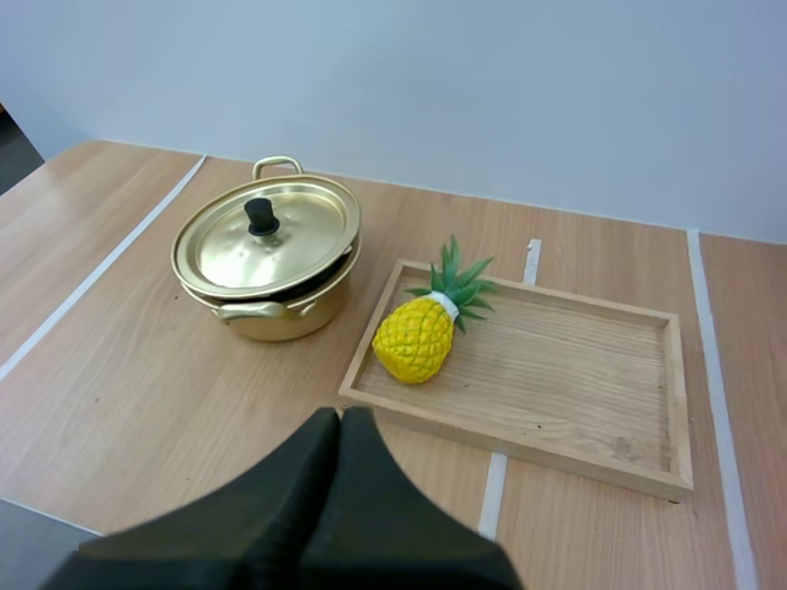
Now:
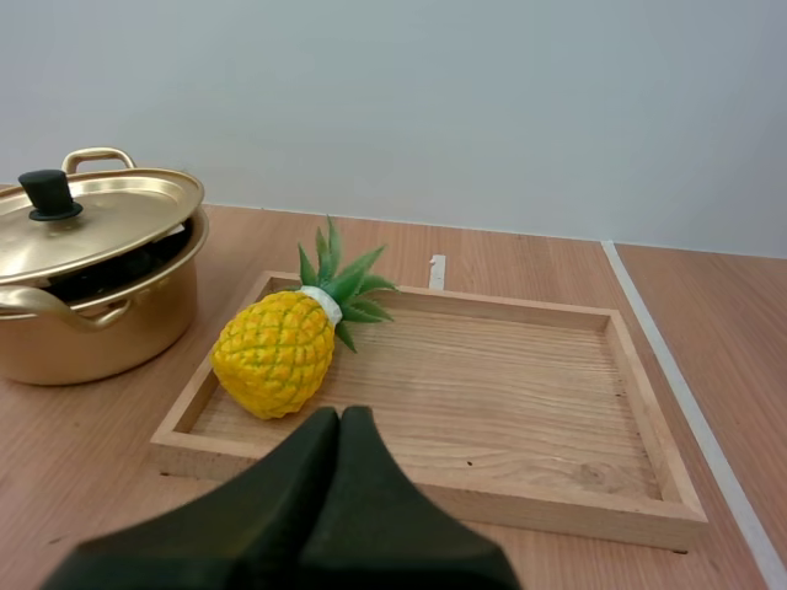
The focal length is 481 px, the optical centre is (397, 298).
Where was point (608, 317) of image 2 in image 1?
[667, 320]
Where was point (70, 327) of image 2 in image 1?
[286, 319]
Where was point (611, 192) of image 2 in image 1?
[703, 190]
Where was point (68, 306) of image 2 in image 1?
[285, 307]
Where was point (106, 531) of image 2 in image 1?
hidden
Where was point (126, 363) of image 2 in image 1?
[310, 330]
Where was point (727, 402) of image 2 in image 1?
[752, 399]
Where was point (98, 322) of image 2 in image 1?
[301, 313]
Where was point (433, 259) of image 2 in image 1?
[530, 244]
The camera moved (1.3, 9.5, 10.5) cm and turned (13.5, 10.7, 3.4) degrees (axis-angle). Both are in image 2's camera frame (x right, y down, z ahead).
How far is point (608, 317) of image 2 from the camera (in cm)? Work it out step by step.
Same point in image 1: (667, 320)
Lens distortion: small
Corrected for the turn = (667, 320) rotated by (-13.5, -10.7, -3.4) degrees = (570, 417)
Disparity in y = 417 − 317 = 100 px
Pixels from centre = 417 − 298 = 119 px
Depth = (focal length × move down − pixels from centre × move ahead) / disparity = (481 × 9.5 − 119 × 10.5) / 100 = (4569.5 − 1249.5) / 100 = 3320 / 100 = 33.2 cm
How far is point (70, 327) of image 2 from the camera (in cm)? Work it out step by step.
Same point in image 1: (286, 319)
Lens distortion: small
Corrected for the turn = (286, 319) rotated by (-13.5, -10.7, -3.4) degrees = (184, 452)
Disparity in y = 452 − 327 = 125 px
Pixels from centre = 452 − 298 = 154 px
Depth = (focal length × move down − pixels from centre × move ahead) / disparity = (481 × 9.5 − 154 × 10.5) / 125 = (4569.5 − 1617) / 125 = 2952.5 / 125 = 23.6 cm
